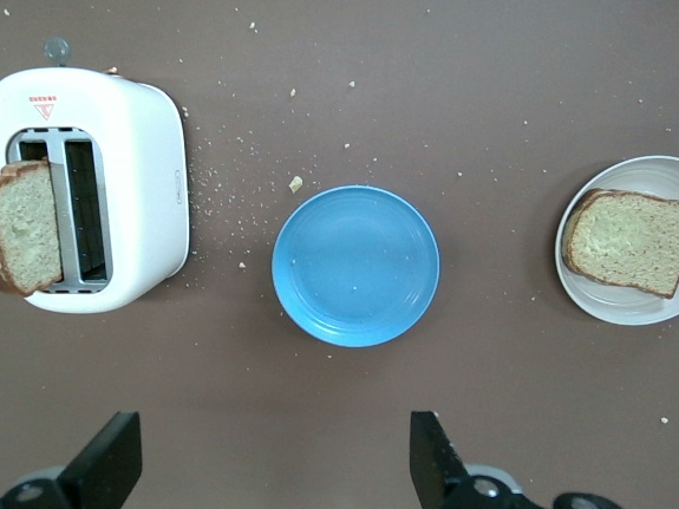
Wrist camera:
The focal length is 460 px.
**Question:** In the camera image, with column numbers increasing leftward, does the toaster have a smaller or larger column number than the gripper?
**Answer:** larger

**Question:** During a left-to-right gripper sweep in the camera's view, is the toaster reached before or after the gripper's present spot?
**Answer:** before

